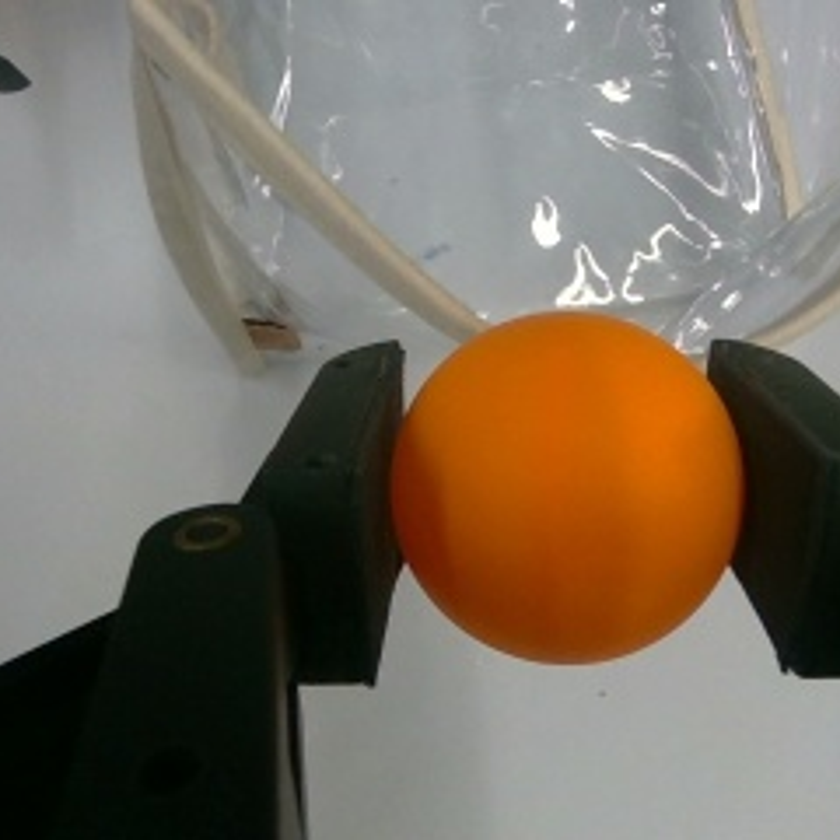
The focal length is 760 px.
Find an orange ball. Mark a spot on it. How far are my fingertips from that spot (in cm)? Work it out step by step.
Where the fingertips would meet: pixel (562, 464), depth ≈ 11.2 cm
Orange ball: pixel (565, 481), depth ≈ 8.3 cm
Ahead = object depth - fingertip depth = 8.3 - 11.2 = -2.9 cm
Right of the fingertips ≈ -0.2 cm
Down from the fingertips ≈ 0.0 cm
Straight-line distance = sqrt(ahead^2 + right^2 + down^2) = sqrt((-2.9)^2 + (-0.2)^2 + 0.0^2) = 2.9 cm
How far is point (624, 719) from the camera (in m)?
0.317
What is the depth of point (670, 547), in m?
0.084
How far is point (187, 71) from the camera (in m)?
0.119
